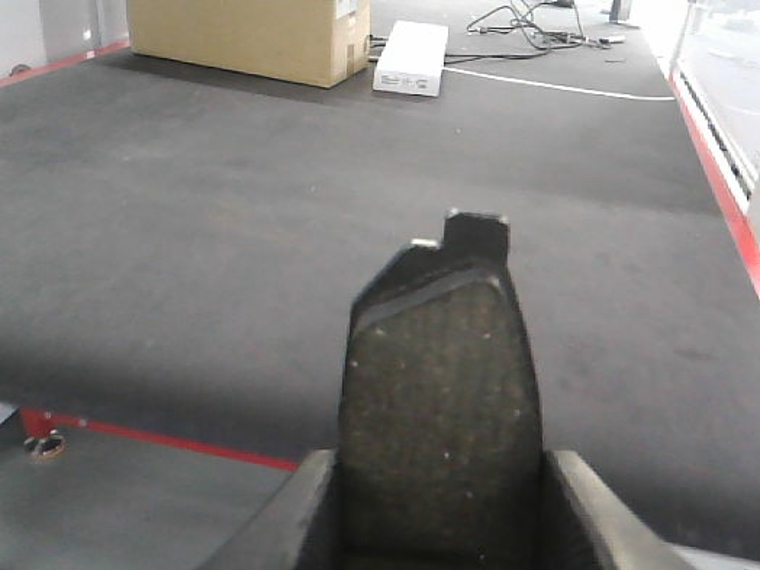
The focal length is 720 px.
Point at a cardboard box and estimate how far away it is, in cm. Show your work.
Position in the image: (311, 42)
Endpoints: (131, 43), (367, 43)
Apparent size = 367 − 131 = 236 px
Actual size ≈ 49.5 cm
Distance from the camera = focal length × actual size ÷ apparent size = 720 × 49.5 ÷ 236 = 151.0 cm
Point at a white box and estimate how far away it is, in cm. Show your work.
Position in the image: (409, 64)
Endpoints: (381, 54), (443, 62)
Apparent size = √((443 − 381)² + (62 − 54)²) = 63 px
Actual size ≈ 13.7 cm
Distance from the camera = focal length × actual size ÷ apparent size = 720 × 13.7 ÷ 63 = 156.6 cm
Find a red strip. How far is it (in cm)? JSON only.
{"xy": [119, 44], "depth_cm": 161.9}
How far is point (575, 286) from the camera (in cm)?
84.0
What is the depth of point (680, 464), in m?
0.60
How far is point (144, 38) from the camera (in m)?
1.51
